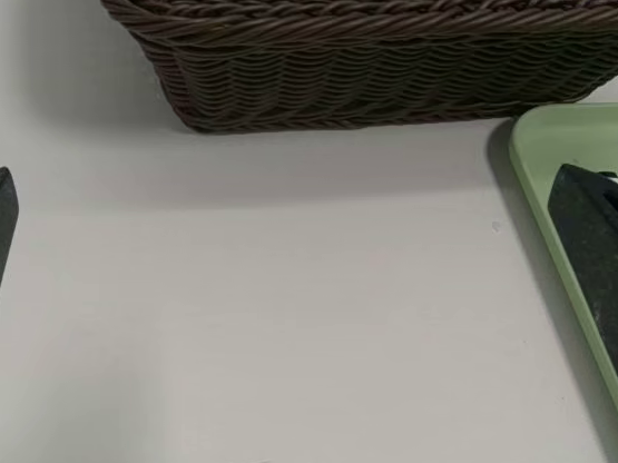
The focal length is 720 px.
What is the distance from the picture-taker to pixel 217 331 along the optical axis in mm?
309

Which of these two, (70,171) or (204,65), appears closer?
(204,65)

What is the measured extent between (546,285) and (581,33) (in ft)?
0.370

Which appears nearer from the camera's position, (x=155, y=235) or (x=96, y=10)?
(x=155, y=235)

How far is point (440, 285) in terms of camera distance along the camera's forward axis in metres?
0.338

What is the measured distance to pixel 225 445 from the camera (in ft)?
0.921

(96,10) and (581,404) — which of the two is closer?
(581,404)

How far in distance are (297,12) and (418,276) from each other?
0.132m

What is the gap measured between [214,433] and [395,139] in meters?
0.185

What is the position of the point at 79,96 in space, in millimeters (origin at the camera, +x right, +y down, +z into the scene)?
(-125, -74, 376)

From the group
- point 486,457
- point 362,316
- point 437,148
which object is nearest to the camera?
point 486,457

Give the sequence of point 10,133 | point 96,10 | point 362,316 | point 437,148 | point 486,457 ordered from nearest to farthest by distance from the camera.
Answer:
point 486,457, point 362,316, point 10,133, point 437,148, point 96,10

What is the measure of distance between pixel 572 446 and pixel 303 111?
0.628 ft

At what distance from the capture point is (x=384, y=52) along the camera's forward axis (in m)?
0.320

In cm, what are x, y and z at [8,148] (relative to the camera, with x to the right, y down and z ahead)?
(-15.3, -4.2, 34.9)

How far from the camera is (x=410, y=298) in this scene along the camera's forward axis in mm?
332

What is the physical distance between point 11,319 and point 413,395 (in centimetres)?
17.2

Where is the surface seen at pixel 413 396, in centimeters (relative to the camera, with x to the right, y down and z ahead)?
(4.2, 6.7, 30.5)

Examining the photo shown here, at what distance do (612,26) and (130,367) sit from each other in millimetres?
247

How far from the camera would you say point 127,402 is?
28.4 cm

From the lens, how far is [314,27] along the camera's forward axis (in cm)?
28.0

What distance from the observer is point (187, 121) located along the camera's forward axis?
14.33 inches

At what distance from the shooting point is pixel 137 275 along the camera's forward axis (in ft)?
1.043
